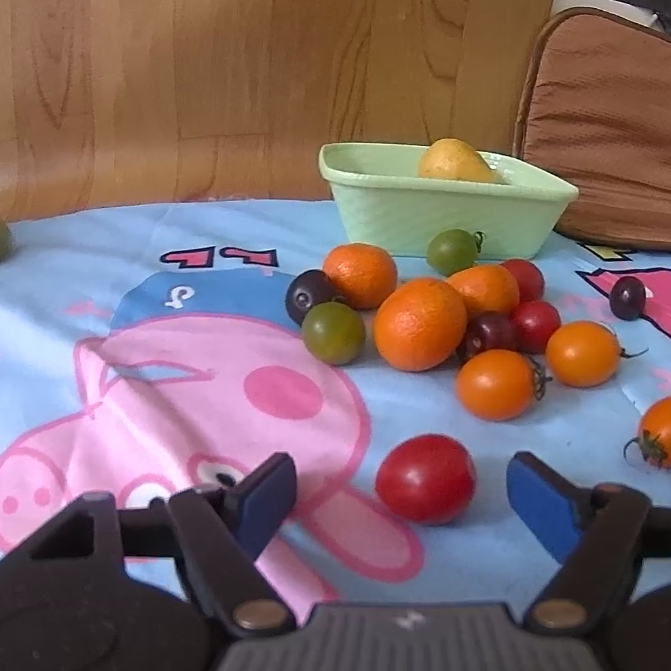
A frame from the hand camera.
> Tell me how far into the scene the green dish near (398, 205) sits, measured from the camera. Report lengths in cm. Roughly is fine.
29 cm, roughly.
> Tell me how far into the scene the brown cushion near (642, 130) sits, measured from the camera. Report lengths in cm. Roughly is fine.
49 cm, roughly.
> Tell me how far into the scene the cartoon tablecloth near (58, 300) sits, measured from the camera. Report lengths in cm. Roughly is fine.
23 cm, roughly.
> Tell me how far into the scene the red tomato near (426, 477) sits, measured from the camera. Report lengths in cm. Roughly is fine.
14 cm, roughly.
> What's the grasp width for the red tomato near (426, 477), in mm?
My estimate is 29 mm.
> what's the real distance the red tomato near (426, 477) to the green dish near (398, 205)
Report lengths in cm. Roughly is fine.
Somewhere around 19 cm.
